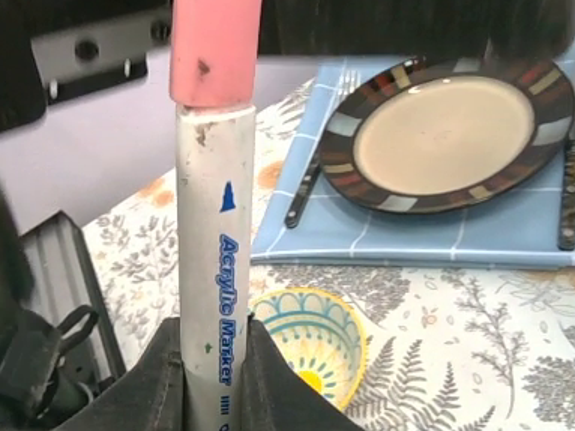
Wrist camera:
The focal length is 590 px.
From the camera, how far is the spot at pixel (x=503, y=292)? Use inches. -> 17.9 inches
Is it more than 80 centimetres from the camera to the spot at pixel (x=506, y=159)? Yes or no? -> no
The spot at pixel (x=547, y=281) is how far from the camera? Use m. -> 0.449 metres
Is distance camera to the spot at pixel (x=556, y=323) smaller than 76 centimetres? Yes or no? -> yes
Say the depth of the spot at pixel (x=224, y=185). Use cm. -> 9.1 centimetres
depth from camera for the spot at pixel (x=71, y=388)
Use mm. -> 469 millimetres
